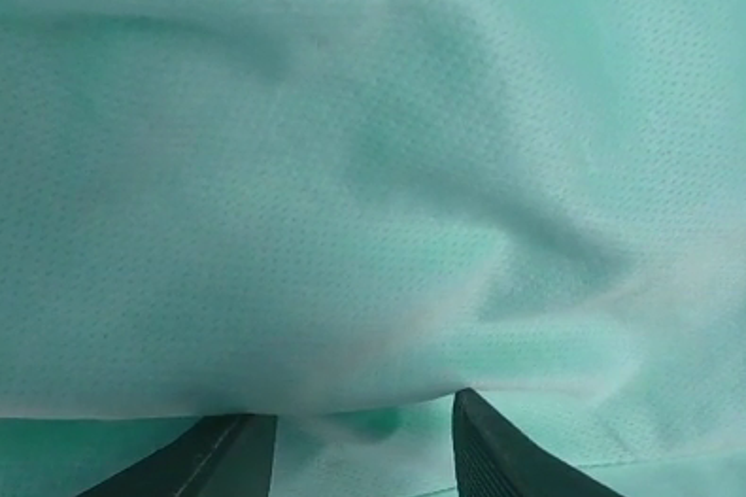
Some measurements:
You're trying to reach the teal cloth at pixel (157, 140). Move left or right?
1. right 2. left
2

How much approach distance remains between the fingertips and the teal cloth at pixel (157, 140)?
0.7 centimetres.

